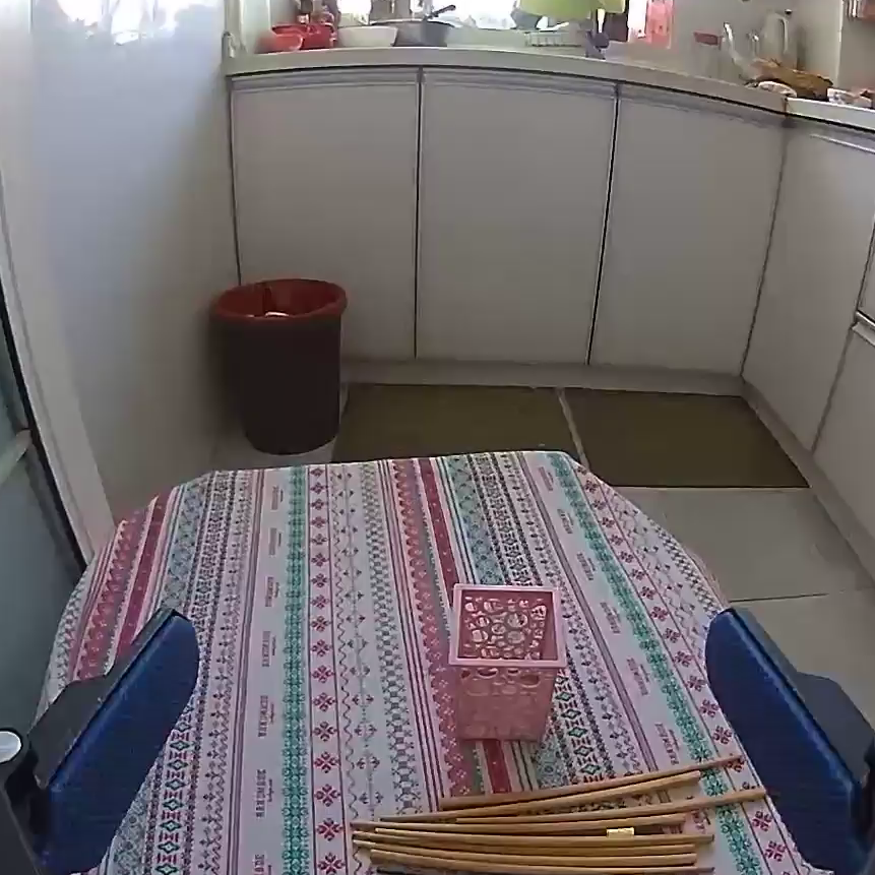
Check whether the width of the pink perforated holder is under 200mm.
Answer: yes
If I'm looking through this camera, how far away is the pink perforated holder? Answer in a sentence.
Answer: The picture puts the pink perforated holder at a depth of 407mm.
